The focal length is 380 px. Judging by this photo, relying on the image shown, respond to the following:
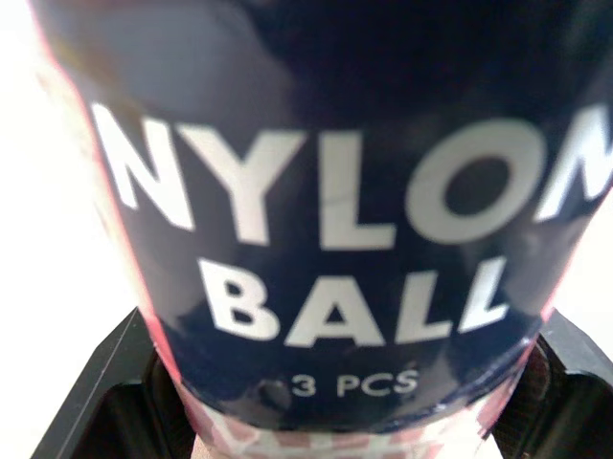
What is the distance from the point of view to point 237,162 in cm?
3.3

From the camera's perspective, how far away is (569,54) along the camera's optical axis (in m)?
0.029

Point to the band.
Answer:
(327, 209)

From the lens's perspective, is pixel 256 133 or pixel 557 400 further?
pixel 557 400

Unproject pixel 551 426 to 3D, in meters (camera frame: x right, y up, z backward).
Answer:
(0.040, -0.032, -0.060)

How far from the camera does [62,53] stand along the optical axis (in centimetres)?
3.3

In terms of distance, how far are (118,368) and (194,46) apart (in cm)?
5.3

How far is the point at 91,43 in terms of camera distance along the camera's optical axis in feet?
0.102

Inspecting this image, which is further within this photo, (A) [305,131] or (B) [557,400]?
(B) [557,400]

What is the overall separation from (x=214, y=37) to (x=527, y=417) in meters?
0.073

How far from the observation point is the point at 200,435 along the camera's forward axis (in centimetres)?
6.5

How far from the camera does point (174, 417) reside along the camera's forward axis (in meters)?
0.065

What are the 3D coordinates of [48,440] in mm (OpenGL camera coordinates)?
(-36, -30, -52)

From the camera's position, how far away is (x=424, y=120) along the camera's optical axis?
30 mm

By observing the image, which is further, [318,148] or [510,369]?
[510,369]

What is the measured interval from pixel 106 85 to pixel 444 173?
30mm

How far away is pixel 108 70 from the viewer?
0.104 feet

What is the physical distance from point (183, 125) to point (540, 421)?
69 mm
